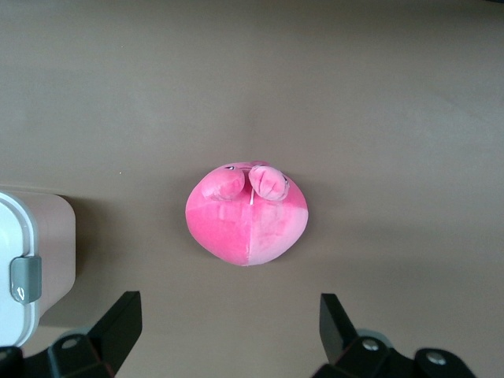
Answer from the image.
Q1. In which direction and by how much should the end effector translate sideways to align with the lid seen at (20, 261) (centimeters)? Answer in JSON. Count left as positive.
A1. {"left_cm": 30.6}

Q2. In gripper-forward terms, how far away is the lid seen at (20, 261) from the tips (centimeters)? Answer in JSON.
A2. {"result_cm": 24.5}

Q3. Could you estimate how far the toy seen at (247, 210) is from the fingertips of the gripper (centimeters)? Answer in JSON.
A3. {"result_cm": 24.7}

